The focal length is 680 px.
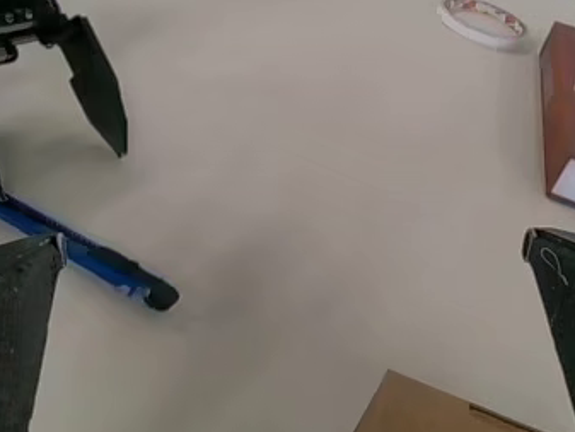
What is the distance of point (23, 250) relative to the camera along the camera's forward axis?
0.09m

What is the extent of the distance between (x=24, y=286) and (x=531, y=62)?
0.60 metres

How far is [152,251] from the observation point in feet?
1.03

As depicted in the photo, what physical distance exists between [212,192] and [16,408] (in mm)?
275

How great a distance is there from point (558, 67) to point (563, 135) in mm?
117

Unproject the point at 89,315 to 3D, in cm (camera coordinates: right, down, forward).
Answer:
(-8.2, 4.1, 27.7)

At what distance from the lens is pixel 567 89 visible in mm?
498

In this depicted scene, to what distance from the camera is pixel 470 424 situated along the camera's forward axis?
21.2 centimetres

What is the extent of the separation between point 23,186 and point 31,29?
0.246ft

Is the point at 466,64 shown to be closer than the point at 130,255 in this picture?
No

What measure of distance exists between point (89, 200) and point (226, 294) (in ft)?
0.28

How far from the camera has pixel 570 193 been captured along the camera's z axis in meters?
0.43

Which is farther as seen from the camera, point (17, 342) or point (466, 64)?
point (466, 64)

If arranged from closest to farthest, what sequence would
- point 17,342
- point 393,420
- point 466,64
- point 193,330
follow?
point 17,342, point 393,420, point 193,330, point 466,64

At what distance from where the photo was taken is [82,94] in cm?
34.0

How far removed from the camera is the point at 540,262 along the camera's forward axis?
0.10m

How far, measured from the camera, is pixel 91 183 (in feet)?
1.10

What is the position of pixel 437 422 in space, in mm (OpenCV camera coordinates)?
(46, 64, 210)

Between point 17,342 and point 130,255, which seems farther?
point 130,255

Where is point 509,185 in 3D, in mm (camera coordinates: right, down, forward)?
(142, -20, 435)

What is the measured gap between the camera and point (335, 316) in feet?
1.02

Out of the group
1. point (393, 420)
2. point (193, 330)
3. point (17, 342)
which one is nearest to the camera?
point (17, 342)

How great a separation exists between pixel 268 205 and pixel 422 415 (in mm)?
172
